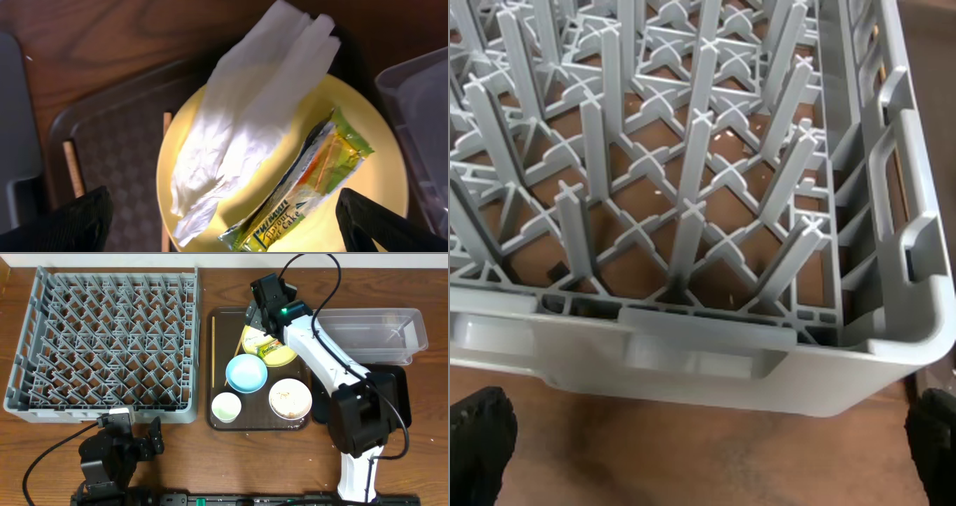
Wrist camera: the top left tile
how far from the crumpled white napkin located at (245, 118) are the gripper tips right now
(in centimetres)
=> around 9.1 cm
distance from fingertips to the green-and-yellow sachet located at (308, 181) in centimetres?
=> around 10.5 cm
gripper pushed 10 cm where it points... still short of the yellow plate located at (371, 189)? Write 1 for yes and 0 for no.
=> 0
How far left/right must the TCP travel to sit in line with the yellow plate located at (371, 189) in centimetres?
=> right by 11.5 cm
